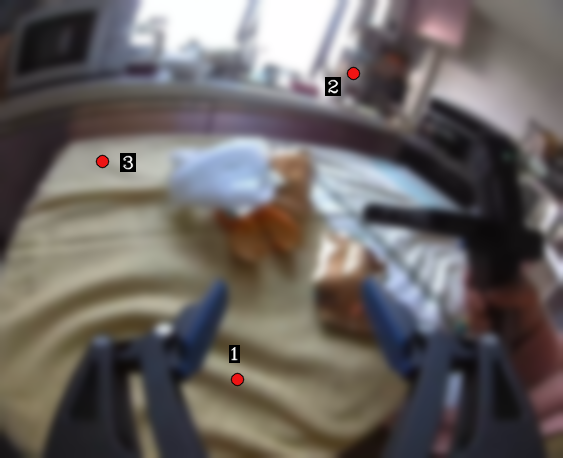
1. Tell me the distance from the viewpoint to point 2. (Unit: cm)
144.8
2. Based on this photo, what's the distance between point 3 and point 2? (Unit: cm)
179.1
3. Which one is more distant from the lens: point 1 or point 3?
point 3
